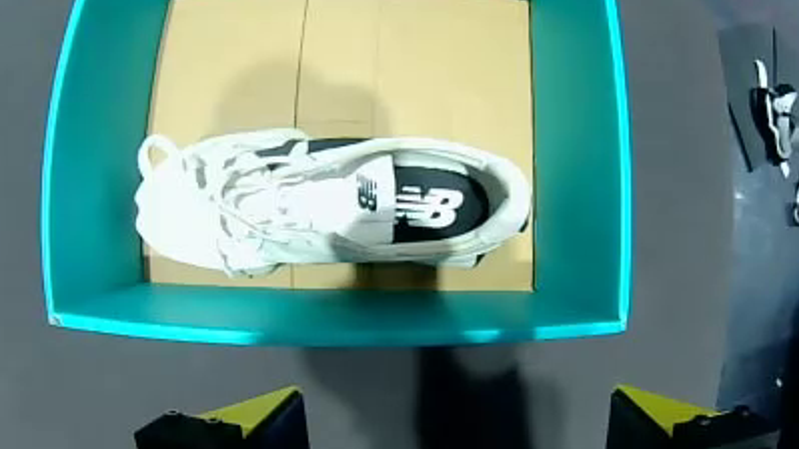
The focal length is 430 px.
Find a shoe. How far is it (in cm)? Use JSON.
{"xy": [245, 203], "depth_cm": 24.6}
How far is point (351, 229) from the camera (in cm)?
24.6
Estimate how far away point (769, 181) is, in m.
1.43
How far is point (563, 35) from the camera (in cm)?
30.2
